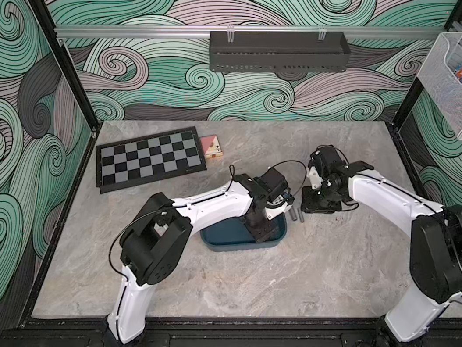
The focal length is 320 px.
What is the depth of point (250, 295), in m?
0.834
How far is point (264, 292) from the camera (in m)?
0.842
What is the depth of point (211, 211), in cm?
57.3
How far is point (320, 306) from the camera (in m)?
0.816
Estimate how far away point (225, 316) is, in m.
0.803
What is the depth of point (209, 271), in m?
0.872
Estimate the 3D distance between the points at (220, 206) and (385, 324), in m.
0.426
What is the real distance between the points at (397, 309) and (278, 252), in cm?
34.5
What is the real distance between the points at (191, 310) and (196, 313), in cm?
1.7
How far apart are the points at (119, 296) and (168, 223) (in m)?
0.177
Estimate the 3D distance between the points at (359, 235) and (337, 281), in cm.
16.2
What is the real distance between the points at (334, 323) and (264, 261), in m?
0.229
